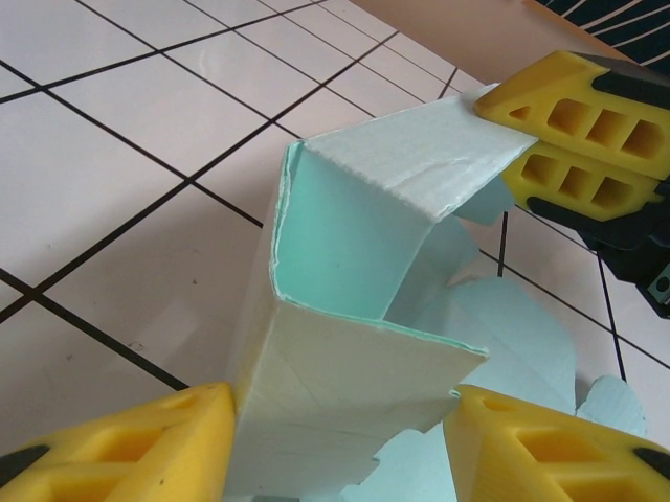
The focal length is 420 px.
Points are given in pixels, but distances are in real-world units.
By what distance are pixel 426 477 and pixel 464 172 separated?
13.4 cm

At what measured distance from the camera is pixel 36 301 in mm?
158

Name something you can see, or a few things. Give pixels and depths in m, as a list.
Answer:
- paper box (345,241): 0.092 m

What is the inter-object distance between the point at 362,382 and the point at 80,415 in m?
0.111

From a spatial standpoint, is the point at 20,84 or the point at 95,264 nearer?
the point at 95,264

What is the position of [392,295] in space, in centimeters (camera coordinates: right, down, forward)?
(1.3, 0.9, 9.2)

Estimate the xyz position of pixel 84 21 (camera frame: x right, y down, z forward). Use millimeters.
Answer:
(-179, -167, 294)

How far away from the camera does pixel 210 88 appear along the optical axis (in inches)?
11.93

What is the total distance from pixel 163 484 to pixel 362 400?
44 millimetres

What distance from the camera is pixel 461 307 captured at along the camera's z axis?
0.256 meters

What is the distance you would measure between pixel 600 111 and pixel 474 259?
6.83 inches

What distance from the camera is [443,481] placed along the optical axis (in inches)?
6.89

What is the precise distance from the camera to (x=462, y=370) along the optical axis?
8.2 cm

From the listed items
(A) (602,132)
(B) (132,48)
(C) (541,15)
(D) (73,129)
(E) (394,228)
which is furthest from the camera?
(C) (541,15)

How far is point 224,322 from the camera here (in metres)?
0.185

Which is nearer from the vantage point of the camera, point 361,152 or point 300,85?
point 361,152

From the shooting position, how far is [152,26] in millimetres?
327

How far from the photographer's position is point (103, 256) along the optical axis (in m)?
0.182
